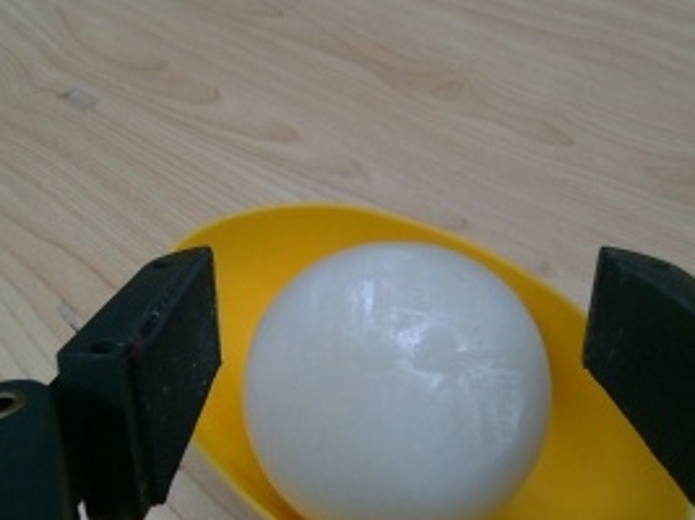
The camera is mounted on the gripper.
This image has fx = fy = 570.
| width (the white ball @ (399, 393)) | 6.2 centimeters |
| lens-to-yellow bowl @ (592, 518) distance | 11.6 centimeters |
